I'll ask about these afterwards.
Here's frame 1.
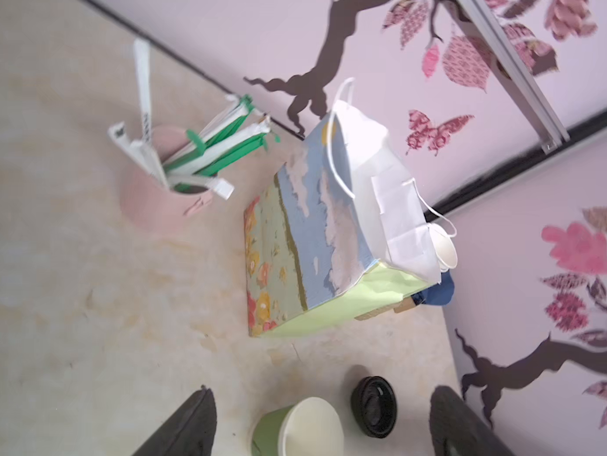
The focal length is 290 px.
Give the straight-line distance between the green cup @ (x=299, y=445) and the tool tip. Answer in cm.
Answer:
About 28.7 cm
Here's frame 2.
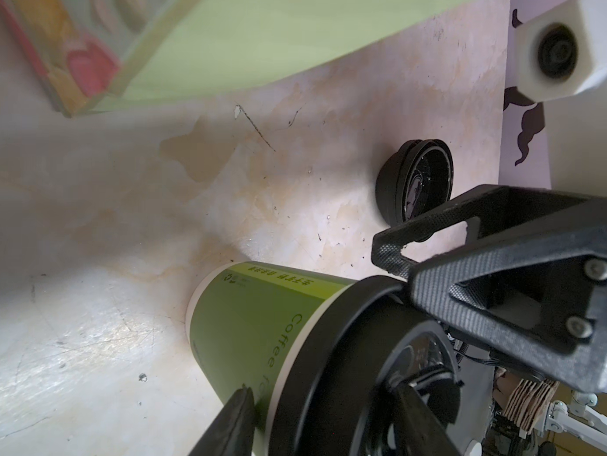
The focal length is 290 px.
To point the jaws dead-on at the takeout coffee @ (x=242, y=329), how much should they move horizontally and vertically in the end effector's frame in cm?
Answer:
3.1 cm to the left, 0.3 cm up
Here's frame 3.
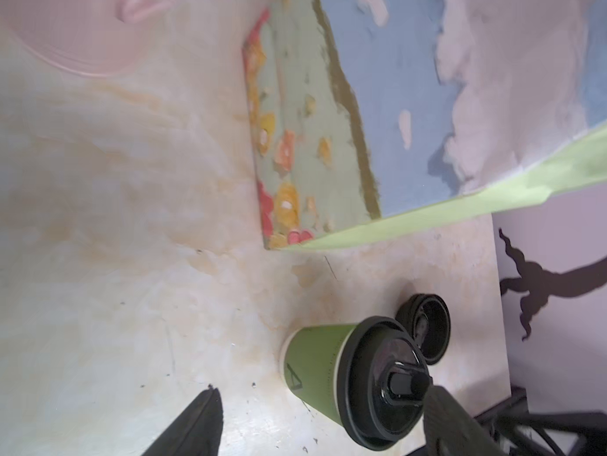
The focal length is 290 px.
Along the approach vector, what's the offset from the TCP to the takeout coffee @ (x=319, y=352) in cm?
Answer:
About 11.5 cm
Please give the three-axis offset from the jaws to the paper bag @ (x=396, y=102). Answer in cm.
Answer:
4.7 cm to the right, 7.7 cm up, 12.7 cm forward
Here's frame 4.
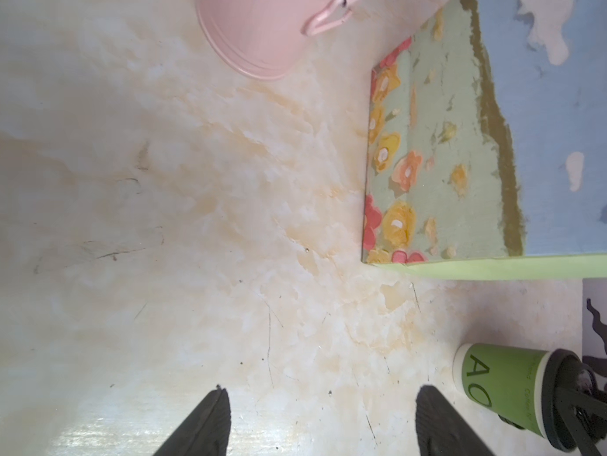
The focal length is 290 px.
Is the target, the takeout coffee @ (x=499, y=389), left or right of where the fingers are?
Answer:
Right
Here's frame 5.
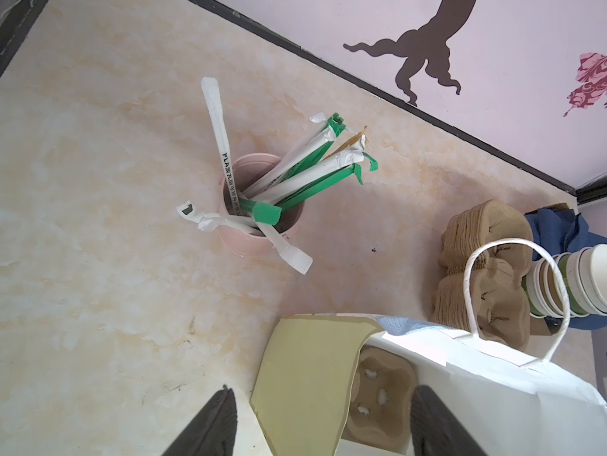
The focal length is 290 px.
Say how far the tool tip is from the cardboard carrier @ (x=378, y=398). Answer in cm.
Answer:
About 36.8 cm
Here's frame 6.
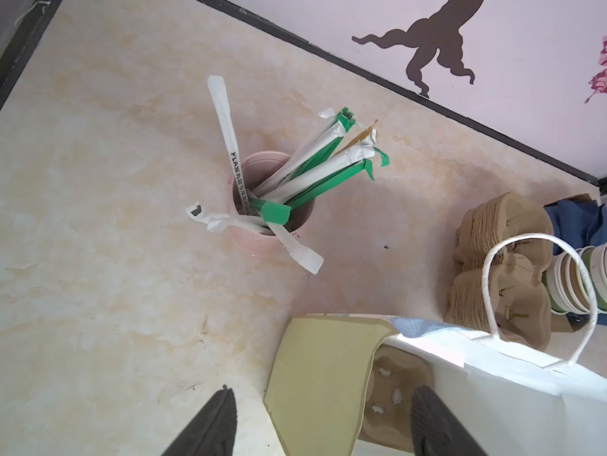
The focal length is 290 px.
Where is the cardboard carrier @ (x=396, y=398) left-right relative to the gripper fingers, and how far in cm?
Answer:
10.9 cm to the right
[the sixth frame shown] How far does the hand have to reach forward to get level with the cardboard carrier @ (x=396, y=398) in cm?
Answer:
About 20.9 cm
